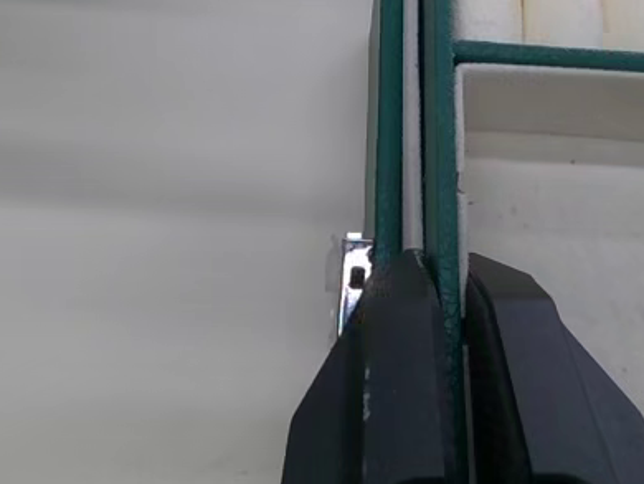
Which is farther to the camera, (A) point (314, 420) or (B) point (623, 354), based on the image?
(B) point (623, 354)

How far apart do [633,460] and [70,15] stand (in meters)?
0.199

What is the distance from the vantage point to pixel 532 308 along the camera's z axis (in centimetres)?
7.5

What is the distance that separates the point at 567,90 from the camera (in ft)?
0.361

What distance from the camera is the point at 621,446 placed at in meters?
0.060

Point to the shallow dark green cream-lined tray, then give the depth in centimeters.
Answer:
(613, 60), 10.7 centimeters

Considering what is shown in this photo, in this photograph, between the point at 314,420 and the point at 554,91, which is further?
the point at 554,91

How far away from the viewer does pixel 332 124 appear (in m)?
0.185

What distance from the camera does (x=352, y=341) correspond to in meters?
0.072

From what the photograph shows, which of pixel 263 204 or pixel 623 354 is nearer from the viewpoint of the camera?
pixel 623 354

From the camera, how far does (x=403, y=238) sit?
10.5 centimetres

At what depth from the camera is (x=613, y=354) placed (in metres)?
0.105

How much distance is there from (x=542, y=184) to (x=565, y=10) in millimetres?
33

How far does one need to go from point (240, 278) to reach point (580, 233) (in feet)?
0.283

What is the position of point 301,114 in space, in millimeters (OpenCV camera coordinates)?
(-6, -36, 187)

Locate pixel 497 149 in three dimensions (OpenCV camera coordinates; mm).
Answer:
(34, -18, 121)

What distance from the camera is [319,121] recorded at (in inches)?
7.32
